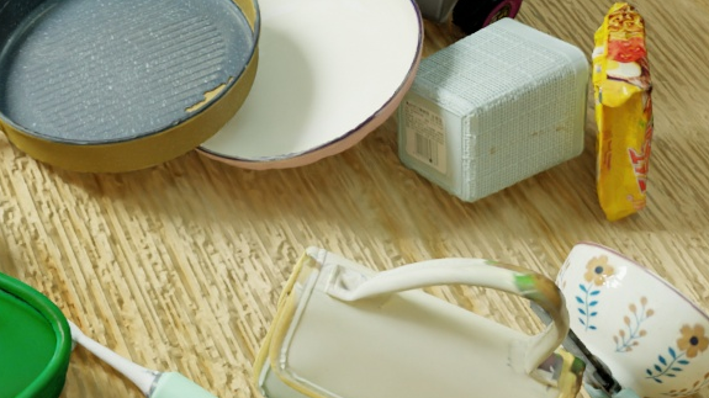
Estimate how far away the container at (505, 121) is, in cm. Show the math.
Edge pixels: (398, 111), (586, 111)
Actual size ≈ 13.4 cm
Apparent size = 586 - 398 = 188 px
Focal length ≈ 1130 px
Depth = focal length × actual size / apparent size = 1130 × 13.4 / 188 = 80.5 cm
